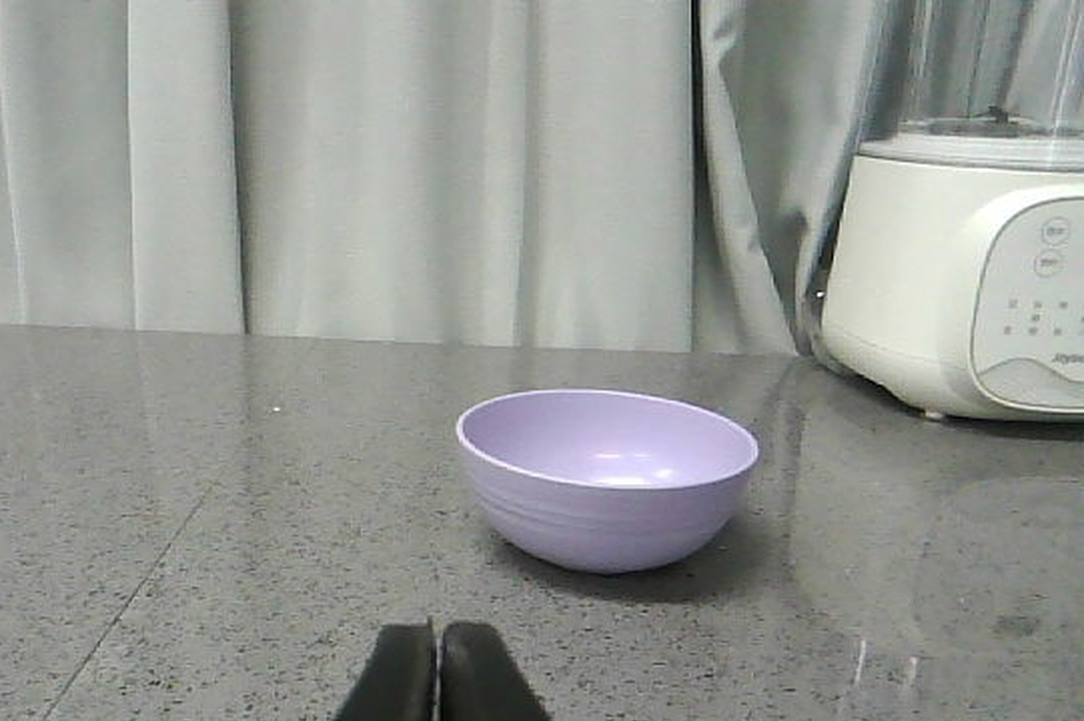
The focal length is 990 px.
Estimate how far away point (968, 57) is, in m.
0.747
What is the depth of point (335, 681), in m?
0.361
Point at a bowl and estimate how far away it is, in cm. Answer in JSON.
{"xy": [618, 455], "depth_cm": 50.7}
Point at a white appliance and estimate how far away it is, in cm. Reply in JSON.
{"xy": [956, 271], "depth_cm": 61.9}
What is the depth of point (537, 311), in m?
0.857
